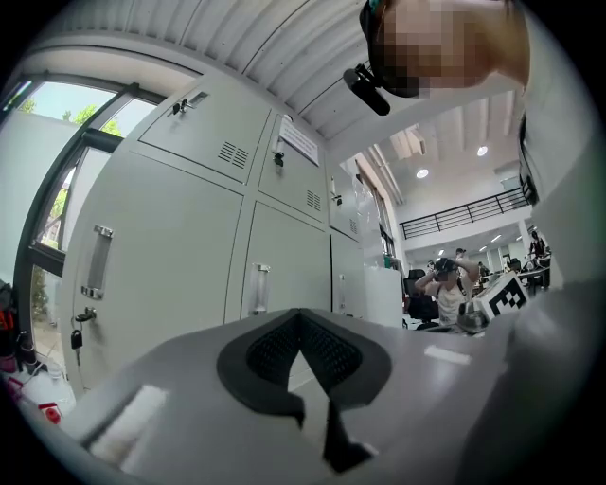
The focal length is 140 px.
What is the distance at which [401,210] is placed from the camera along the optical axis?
5367 mm

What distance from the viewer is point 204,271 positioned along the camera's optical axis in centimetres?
21.7

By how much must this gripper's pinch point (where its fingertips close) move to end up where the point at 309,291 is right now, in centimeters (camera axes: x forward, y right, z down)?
(26.8, 1.3, 8.3)

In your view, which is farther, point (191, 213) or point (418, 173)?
point (418, 173)

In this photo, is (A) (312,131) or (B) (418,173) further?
(B) (418,173)

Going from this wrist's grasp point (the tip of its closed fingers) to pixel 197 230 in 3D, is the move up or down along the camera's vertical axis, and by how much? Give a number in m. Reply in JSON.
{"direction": "up", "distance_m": 0.073}

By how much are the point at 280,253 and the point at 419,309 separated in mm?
2801

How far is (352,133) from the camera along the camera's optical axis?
1338 mm

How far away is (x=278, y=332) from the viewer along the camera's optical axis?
0.263 ft

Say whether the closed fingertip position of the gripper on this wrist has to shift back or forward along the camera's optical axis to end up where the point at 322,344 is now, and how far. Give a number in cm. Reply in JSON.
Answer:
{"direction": "back", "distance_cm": 3.1}

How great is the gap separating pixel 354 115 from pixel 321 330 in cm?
196.0

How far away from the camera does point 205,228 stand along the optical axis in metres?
0.232

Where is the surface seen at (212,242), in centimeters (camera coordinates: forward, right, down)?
(23.6, -16.1, 0.3)

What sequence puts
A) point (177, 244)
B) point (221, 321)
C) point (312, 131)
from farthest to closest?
1. point (312, 131)
2. point (221, 321)
3. point (177, 244)

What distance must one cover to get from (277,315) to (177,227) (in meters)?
0.230

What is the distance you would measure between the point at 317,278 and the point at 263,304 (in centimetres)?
18.5

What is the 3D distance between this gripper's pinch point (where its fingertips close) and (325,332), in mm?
33

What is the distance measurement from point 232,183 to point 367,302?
0.719m

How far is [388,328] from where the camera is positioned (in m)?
0.073

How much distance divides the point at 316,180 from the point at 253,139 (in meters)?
0.276

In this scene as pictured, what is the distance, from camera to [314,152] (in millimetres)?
579

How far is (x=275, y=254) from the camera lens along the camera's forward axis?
0.328 metres

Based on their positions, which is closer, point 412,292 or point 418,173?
point 412,292

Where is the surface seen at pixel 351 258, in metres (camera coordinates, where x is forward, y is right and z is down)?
(0.591, 0.216, 0.071)

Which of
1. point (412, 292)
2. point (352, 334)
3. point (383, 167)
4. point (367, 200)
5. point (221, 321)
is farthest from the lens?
point (383, 167)

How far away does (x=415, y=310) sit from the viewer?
1.952 metres

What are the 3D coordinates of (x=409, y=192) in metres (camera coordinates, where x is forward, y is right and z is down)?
(5.028, 4.559, -2.060)
